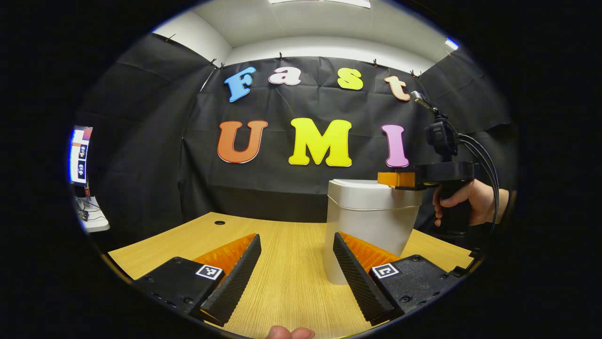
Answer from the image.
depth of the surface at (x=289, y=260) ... 37 centimetres
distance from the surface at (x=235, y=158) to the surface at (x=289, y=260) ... 62 centimetres
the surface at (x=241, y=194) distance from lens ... 74 centimetres
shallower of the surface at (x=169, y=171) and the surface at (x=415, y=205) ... the surface at (x=415, y=205)
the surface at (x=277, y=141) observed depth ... 77 centimetres
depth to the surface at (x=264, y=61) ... 78 centimetres
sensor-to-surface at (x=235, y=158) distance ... 76 centimetres
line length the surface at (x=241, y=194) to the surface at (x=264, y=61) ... 106 centimetres
